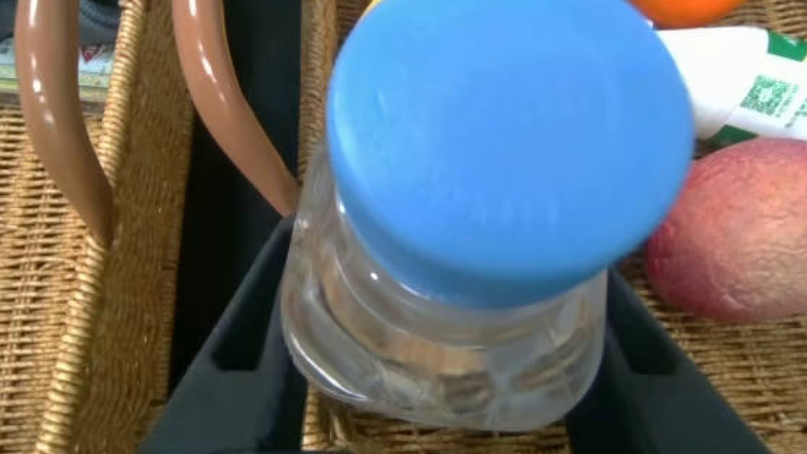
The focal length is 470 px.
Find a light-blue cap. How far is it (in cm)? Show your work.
Location: (511, 112)
Opposite edges: (329, 144), (692, 144)
Apparent size = 692 − 329 = 363 px
Real size ≈ 4.7 cm
Distance = focal length × real size ÷ apparent size = 470 × 4.7 ÷ 363 = 6.1 cm
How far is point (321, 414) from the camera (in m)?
0.135
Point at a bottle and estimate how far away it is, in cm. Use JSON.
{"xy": [495, 177], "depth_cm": 5.8}
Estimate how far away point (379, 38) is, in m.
0.063
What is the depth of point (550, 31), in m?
0.063
